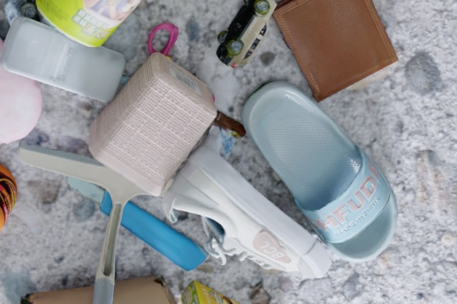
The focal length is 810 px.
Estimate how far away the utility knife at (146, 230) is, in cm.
92.2
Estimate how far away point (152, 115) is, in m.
0.797
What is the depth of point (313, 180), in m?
0.861
